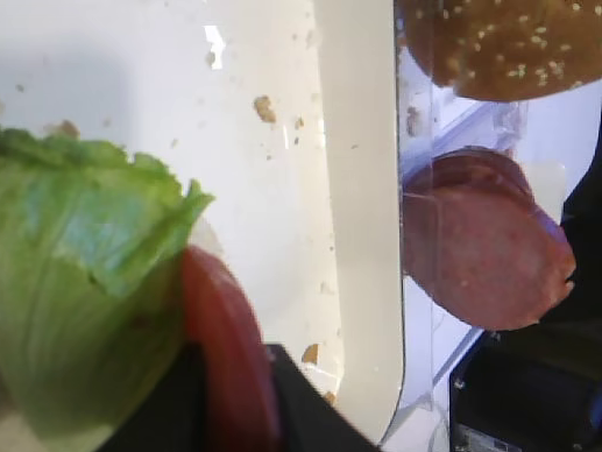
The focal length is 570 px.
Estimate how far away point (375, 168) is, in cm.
20.7
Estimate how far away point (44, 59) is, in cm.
12.2
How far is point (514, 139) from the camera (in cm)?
36.0
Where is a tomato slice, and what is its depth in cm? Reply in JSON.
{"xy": [227, 386], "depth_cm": 9.5}
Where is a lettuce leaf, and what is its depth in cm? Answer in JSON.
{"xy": [72, 292], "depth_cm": 10.8}
